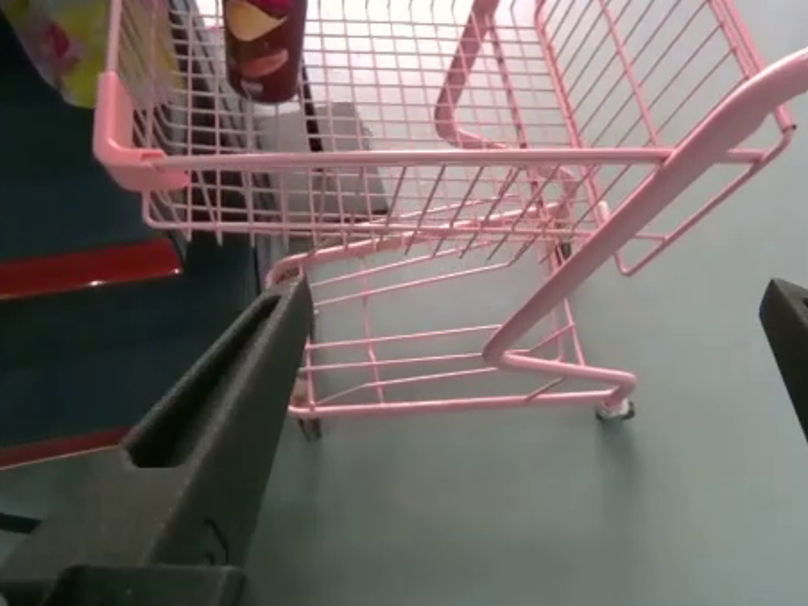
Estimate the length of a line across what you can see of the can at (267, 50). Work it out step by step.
Actual span ≈ 6.2 cm
Edge pixels: (226, 50), (301, 50)
Apparent span = 301 - 226 = 75 px
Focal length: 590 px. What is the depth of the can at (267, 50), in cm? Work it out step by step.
Distance from the camera = focal length * actual span / apparent span = 590 * 6.2 / 75 = 48.8 cm
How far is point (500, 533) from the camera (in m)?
1.024
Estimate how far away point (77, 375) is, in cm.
89.2
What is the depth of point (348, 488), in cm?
100.8
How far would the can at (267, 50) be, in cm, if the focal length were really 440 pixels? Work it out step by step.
Distance from the camera = focal length * actual span / apparent span = 440 * 6.2 / 75 = 36.4 cm
